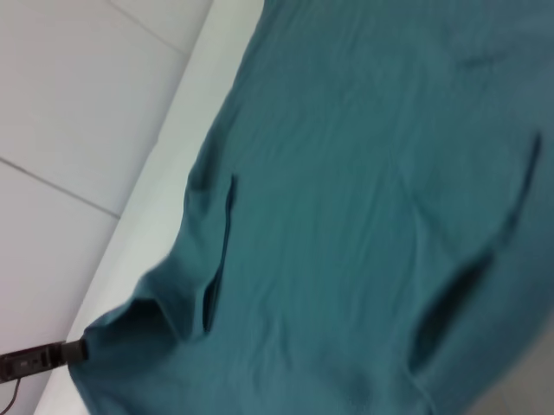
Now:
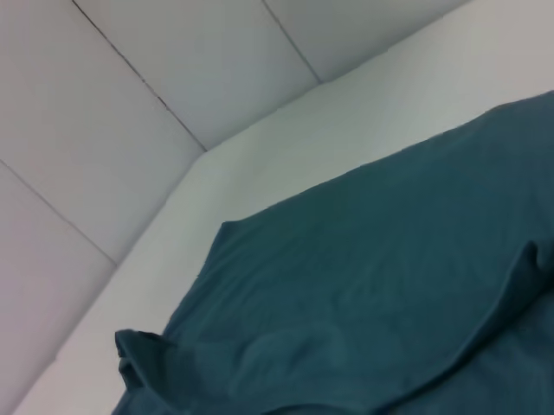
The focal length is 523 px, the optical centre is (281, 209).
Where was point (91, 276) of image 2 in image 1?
[168, 72]
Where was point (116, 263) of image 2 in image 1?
[186, 54]
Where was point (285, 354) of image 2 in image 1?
[338, 32]
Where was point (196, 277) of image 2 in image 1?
[256, 26]
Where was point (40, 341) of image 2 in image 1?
[141, 131]
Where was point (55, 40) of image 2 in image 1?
out of view
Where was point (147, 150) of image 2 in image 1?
out of view
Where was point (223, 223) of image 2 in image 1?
out of view
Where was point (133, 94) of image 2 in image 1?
out of view
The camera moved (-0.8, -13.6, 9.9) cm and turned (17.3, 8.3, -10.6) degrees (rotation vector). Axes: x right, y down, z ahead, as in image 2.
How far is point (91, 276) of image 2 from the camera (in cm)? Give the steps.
Match in image 1: (168, 72)
Lens distortion: small
Without the rotation = (168, 72) rotated by (-17.3, -8.3, 10.6) degrees = (105, 205)
Shift in y = 205 − 276 = -71 px
Pixels from centre = 205 − 209 = -4 px
Depth = (focal length × move down − pixels from centre × move ahead) ÷ shift = (523 × (-13.6) − (-4) × 9.9) ÷ (-71) = (-7112.8 − (-39.6)) ÷ (-71) = -7073.2 ÷ (-71) = 99.6 cm
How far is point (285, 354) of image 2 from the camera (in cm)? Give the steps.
Match in image 1: (338, 32)
Lens distortion: small
Without the rotation = (338, 32) rotated by (-17.3, -8.3, 10.6) degrees = (276, 202)
Shift in y = 202 − 354 = -152 px
Pixels from centre = 202 − 209 = -7 px
Depth = (focal length × move down − pixels from centre × move ahead) ÷ shift = (523 × (-13.6) − (-7) × 9.9) ÷ (-152) = (-7112.8 − (-69.3)) ÷ (-152) = -7043.5 ÷ (-152) = 46.3 cm
